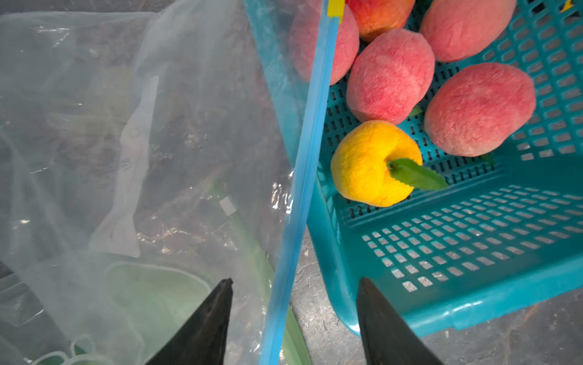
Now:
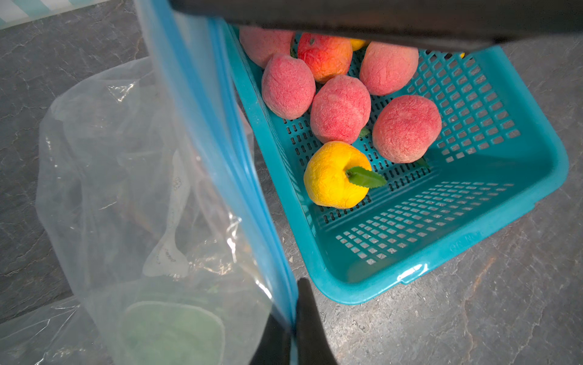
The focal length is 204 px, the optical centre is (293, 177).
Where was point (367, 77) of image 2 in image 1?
[432, 35]
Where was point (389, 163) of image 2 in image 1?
[441, 153]
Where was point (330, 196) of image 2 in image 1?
[363, 192]
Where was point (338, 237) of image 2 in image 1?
[365, 238]
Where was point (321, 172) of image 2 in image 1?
[355, 160]
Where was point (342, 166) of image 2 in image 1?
[384, 155]
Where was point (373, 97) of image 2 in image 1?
[436, 63]
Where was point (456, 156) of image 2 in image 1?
[540, 154]
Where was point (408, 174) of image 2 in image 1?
[463, 170]
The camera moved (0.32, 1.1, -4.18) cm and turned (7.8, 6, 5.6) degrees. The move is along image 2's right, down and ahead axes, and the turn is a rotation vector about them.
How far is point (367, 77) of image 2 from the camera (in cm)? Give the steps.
Same point in image 1: (432, 35)
Lens distortion: small, but non-square pixels can throw off triangulation
Estimated depth: about 26.9 cm
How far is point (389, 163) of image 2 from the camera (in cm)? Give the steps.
Same point in image 1: (441, 153)
Lens distortion: small
With the camera's turn undone = (441, 153) rotated by (-7.8, -6, -5.6) degrees = (408, 169)
Disparity in x = 408 - 389 = 19 px
Pixels from centre = 408 - 293 = 115 px
Depth = (focal length * move right - pixels from centre * move ahead) / disparity = (204 * 0.32 - 115 * (-4.18)) / 19 = (65.28 - (-480.7)) / 19 = 545.98 / 19 = 28.7 cm
